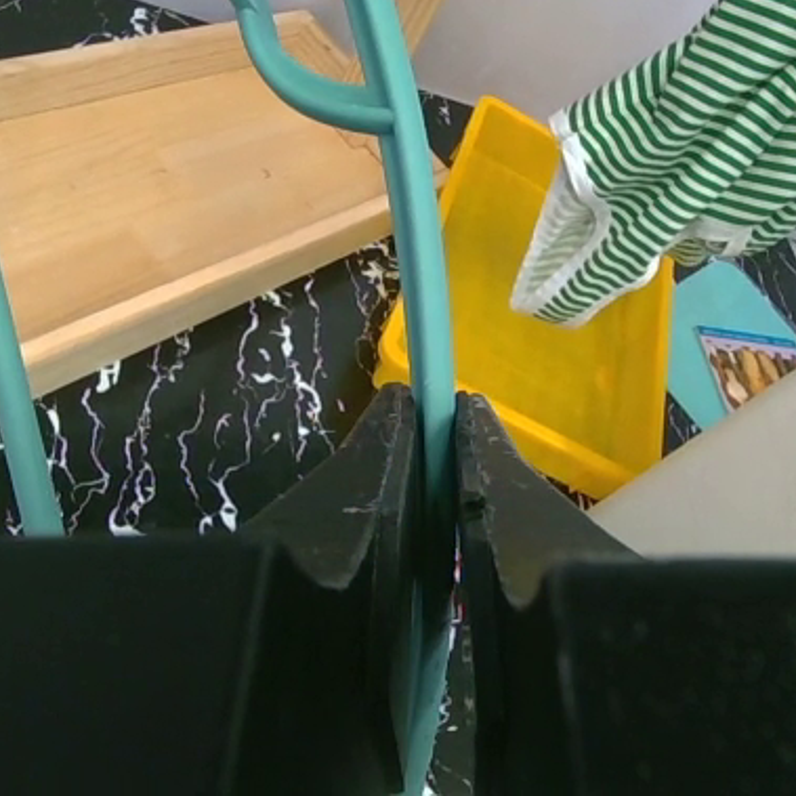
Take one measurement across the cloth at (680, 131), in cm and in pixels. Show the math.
True span ≈ 14.1 cm
Endpoints: (635, 70), (763, 246)
Span in pixels = √((763 - 635)² + (246 - 70)²) = 218 px
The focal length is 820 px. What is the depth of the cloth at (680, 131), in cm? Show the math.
Depth = focal length · true span / span in pixels = 820 · 14.1 / 218 = 53.0 cm
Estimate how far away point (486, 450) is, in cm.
11.2
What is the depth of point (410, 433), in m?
0.123
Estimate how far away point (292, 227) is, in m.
0.697
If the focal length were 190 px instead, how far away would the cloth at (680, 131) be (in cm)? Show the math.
Depth = focal length · true span / span in pixels = 190 · 14.1 / 218 = 12.3 cm
